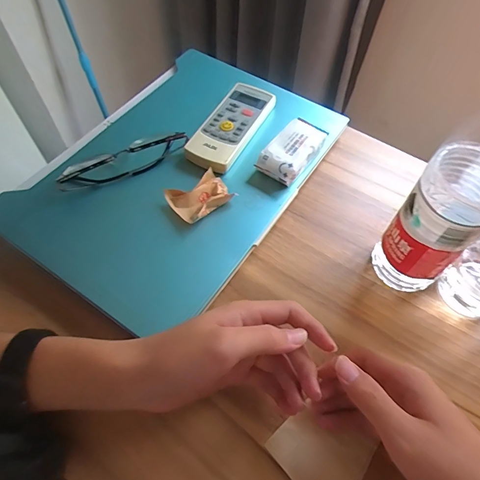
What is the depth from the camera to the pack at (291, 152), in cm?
41.3
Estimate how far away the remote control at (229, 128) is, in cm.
43.4
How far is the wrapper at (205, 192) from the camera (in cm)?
38.8
